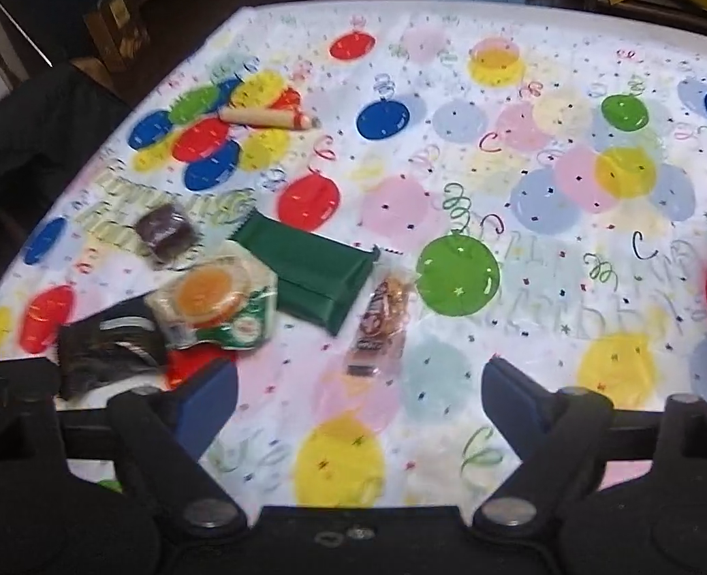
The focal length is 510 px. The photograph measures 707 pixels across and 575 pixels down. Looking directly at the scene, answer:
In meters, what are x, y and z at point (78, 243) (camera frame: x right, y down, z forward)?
(-0.197, -0.028, 0.326)

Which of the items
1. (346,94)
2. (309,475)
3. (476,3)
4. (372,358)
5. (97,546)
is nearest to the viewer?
(97,546)

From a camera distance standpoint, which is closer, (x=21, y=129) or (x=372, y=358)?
(x=372, y=358)

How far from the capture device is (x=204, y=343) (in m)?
0.264

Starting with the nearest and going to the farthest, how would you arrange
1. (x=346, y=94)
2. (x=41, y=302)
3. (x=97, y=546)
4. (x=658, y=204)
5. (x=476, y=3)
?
(x=97, y=546) → (x=658, y=204) → (x=41, y=302) → (x=346, y=94) → (x=476, y=3)

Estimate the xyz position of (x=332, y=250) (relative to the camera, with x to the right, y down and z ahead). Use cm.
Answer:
(-1.1, -2.0, 27.8)

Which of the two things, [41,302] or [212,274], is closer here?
[212,274]

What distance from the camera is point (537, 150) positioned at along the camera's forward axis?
0.306 metres

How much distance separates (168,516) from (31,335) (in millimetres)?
299

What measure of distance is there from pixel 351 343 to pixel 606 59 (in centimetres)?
31.6

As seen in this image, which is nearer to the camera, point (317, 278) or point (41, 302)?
point (317, 278)

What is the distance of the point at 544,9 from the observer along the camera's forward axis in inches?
16.06

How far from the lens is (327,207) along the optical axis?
12.11 inches

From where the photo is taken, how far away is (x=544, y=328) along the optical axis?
24.1cm

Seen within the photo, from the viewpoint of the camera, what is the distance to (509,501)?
6.0cm

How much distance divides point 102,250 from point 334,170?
168mm

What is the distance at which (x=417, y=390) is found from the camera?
23.5 centimetres

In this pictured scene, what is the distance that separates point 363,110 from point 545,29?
19.4 cm

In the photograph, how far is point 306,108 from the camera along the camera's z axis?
0.366 m

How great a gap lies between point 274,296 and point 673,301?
0.696ft

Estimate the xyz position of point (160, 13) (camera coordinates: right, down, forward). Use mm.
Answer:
(-1013, -1398, 2220)

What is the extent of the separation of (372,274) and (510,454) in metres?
0.119

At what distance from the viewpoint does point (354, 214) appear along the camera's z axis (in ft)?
0.981
